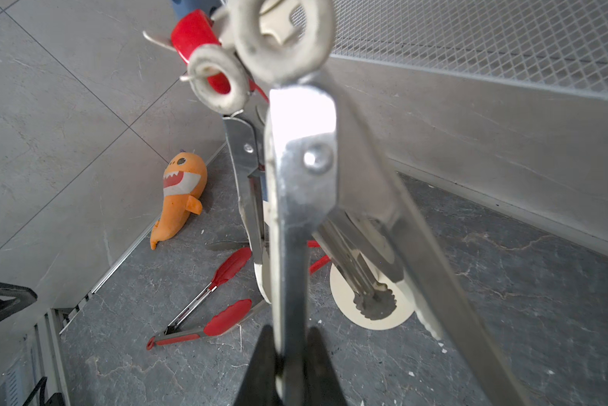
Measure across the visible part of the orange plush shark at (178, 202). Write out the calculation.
Actual span ≈ 8.4 cm
Edge pixels: (164, 199), (201, 207)
Apparent span = sqrt((201 - 164)^2 + (207 - 199)^2) = 38 px
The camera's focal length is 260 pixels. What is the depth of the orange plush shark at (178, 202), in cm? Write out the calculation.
Depth = focal length * actual span / apparent span = 260 * 8.4 / 38 = 57.5 cm
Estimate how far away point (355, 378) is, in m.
0.360
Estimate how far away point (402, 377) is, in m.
0.343
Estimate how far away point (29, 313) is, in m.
0.623
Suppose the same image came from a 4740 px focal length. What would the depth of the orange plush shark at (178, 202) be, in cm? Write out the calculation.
Depth = focal length * actual span / apparent span = 4740 * 8.4 / 38 = 1047.8 cm
